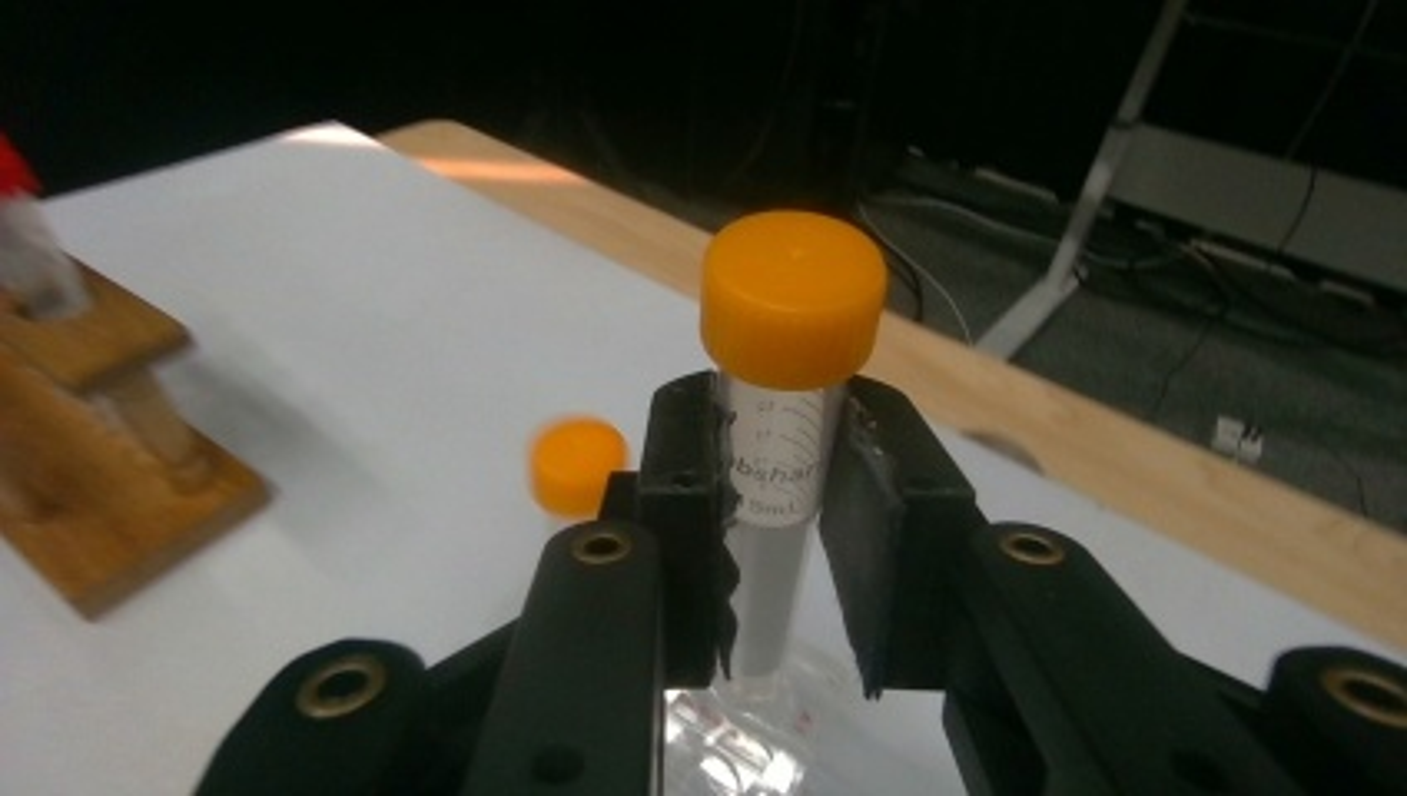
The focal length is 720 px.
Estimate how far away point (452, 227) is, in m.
0.459
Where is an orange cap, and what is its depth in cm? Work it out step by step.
Location: (794, 266)
Opposite edges: (701, 301), (884, 301)
Size in pixels = 884 − 701 = 183 px
Physical size ≈ 1.6 cm
Depth = focal length × physical size / size in pixels = 720 × 1.6 / 183 = 6.3 cm
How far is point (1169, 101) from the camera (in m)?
1.549
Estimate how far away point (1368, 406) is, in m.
1.371
